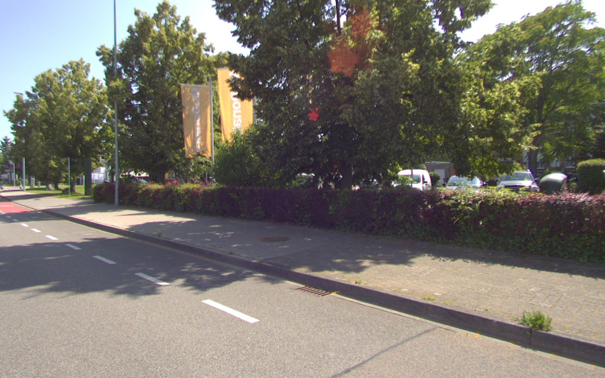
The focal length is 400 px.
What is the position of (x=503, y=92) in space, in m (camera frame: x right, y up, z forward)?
(4.72, 2.22, 9.63)

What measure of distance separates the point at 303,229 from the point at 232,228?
1855 mm

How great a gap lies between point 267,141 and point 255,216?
2.84 metres

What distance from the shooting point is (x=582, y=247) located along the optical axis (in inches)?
242

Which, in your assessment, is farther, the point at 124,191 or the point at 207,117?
the point at 207,117

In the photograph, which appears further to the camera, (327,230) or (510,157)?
(510,157)

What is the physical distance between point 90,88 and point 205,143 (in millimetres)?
16617

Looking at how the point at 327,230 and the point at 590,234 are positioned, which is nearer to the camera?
the point at 590,234

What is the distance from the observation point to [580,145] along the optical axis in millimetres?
34955

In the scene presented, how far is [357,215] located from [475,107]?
3469 millimetres

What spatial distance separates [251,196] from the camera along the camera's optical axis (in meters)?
11.5

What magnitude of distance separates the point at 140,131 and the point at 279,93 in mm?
10365

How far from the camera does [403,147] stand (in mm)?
8732

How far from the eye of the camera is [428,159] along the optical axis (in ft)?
29.3

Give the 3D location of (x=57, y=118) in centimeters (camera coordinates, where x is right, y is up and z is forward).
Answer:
(-1994, 552, 3087)

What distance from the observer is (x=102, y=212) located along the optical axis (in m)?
15.4

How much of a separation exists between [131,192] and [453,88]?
13996 millimetres

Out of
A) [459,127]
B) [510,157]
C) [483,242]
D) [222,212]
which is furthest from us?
[222,212]

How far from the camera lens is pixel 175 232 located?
9603 millimetres

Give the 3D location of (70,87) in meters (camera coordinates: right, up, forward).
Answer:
(-17.96, 7.59, 29.33)

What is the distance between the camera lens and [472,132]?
9.12 metres

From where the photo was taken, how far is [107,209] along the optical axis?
16.7m

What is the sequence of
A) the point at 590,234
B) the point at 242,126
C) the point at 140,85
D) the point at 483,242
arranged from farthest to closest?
the point at 140,85 > the point at 242,126 > the point at 483,242 > the point at 590,234
